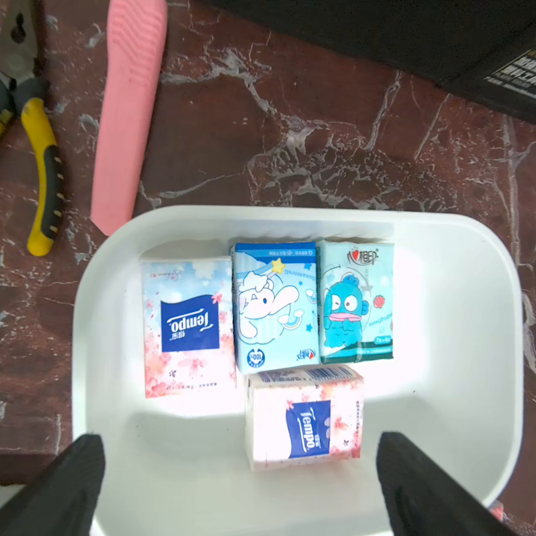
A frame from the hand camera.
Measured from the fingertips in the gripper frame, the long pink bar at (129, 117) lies 6.8 cm to the left, 8.2 cm up and 14.6 cm forward.
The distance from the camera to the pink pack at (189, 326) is 17.6 cm.
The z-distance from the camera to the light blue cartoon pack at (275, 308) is 18.7 cm.
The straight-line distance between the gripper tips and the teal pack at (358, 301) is 13.1 cm.
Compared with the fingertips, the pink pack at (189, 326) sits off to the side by 2.9 cm to the left.
